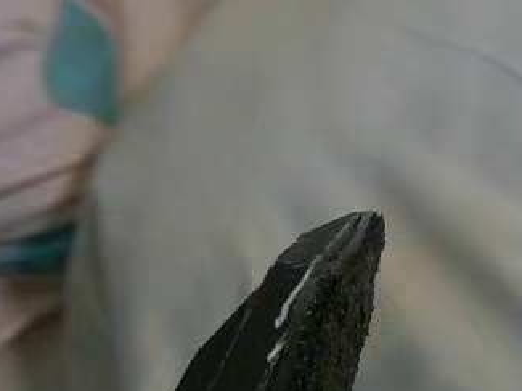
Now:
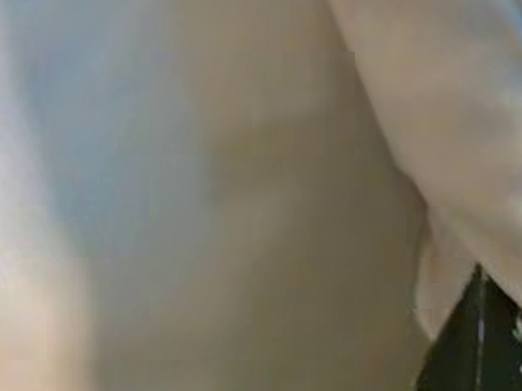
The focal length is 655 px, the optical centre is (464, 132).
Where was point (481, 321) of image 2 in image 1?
on the gripper
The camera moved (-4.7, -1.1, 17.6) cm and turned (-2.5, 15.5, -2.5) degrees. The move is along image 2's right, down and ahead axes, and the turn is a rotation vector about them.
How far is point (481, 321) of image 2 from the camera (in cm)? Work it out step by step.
Match in image 1: it moves with the camera, so can't triangulate
Depth: about 7.5 cm
